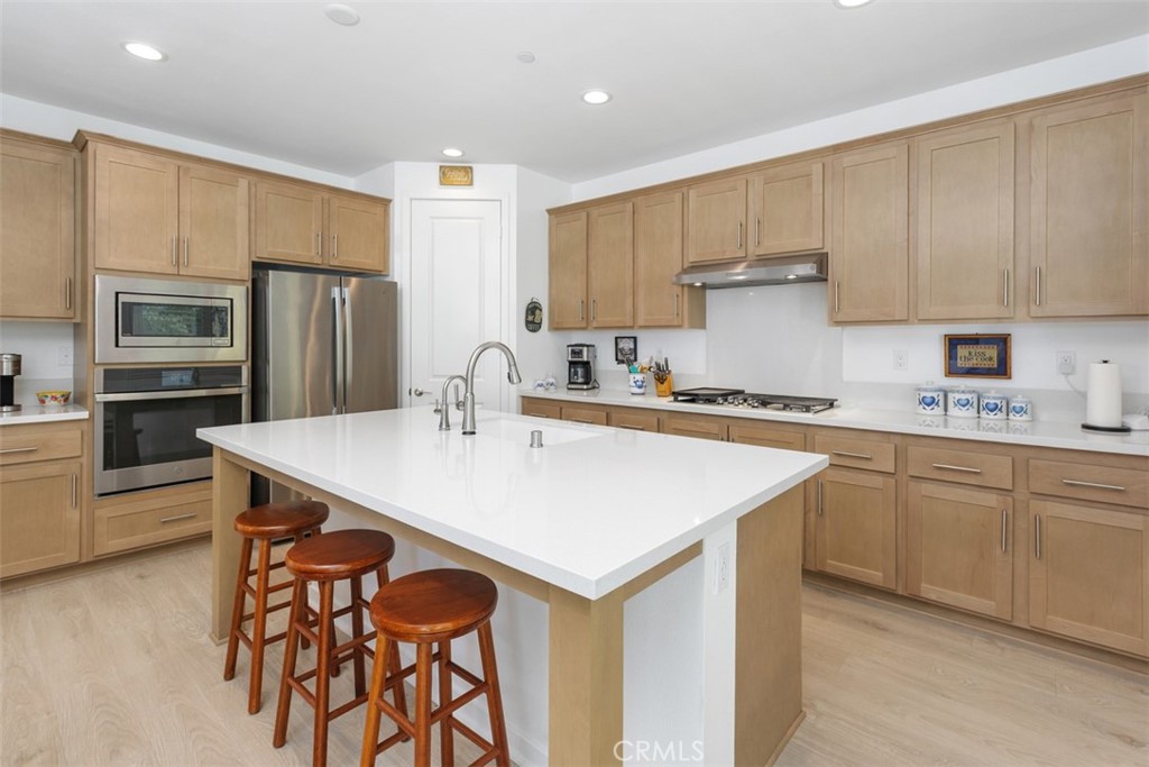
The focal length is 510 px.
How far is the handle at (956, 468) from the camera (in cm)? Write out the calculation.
Opposite edges: (930, 465), (982, 472)
True span ≈ 22.8 cm
Apparent span = √((982 - 930)² + (472 - 465)²) = 52 px
Distance from the camera = focal length · true span / apparent span = 510 · 22.8 / 52 = 223.6 cm
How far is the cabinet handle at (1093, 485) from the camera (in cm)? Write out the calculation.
Opposite edges: (1061, 481), (1126, 490)
True span ≈ 27.2 cm
Apparent span = √((1126 - 1061)² + (490 - 481)²) = 66 px
Distance from the camera = focal length · true span / apparent span = 510 · 27.2 / 66 = 210.2 cm
